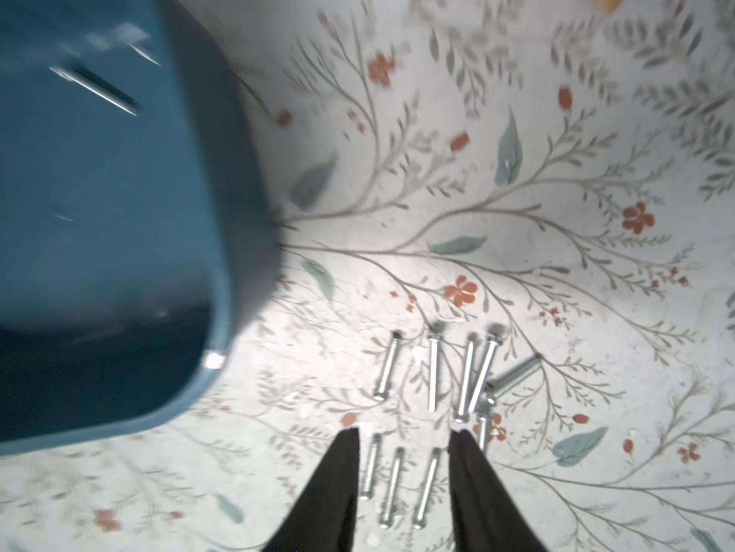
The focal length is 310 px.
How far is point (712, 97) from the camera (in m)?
0.140
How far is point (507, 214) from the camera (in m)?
0.154
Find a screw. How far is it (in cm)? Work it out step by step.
Pixel: (369, 492)
Endpoints: (365, 499), (376, 433)
Span in the image = √((376 - 365)² + (499 - 433)²) = 67 px
True span ≈ 4.0 cm
Distance = focal length · true span / span in the image = 310 · 4.0 / 67 = 18.5 cm
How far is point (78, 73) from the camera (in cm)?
15.1
